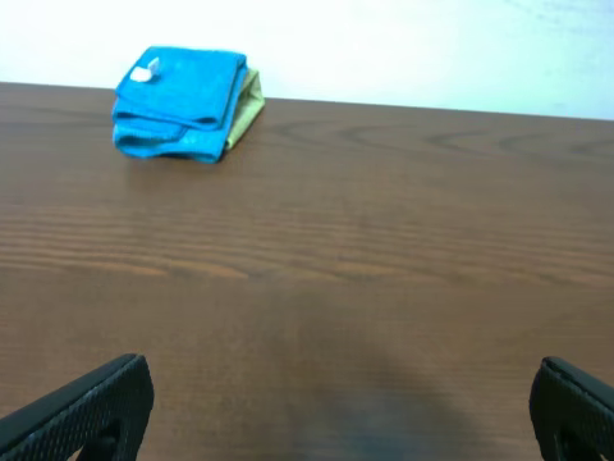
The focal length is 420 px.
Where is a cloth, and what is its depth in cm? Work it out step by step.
Pixel: (174, 109)
Opposite edges: (117, 99), (236, 108)
Apparent size = √((236 − 117)² + (108 − 99)²) = 119 px
Actual size ≈ 12.0 cm
Depth = focal length × actual size ÷ apparent size = 420 × 12.0 ÷ 119 = 42.4 cm
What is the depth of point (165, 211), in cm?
38.3
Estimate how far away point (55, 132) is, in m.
0.481
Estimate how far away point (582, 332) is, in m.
0.308
